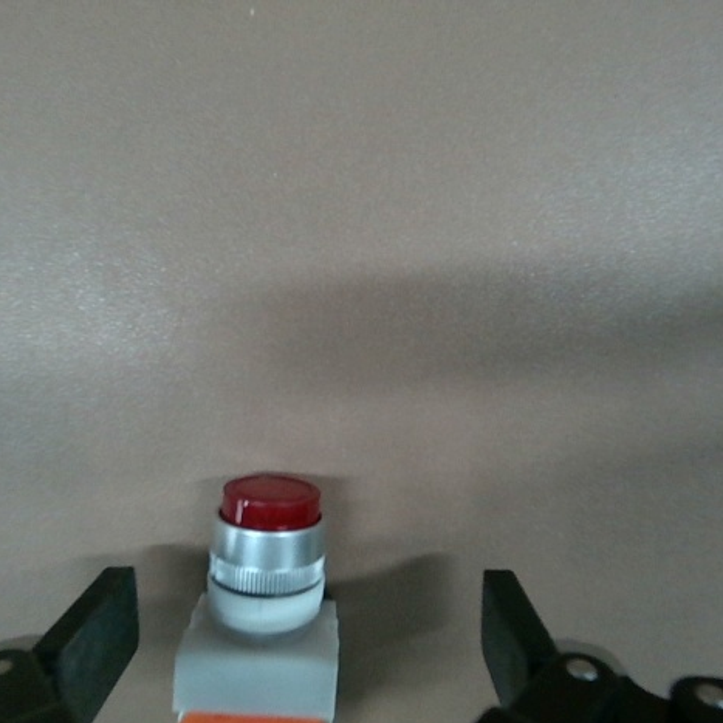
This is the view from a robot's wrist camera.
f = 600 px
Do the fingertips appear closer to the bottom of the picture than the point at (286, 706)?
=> no
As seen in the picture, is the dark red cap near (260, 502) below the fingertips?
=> no
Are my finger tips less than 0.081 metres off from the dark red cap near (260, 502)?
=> yes
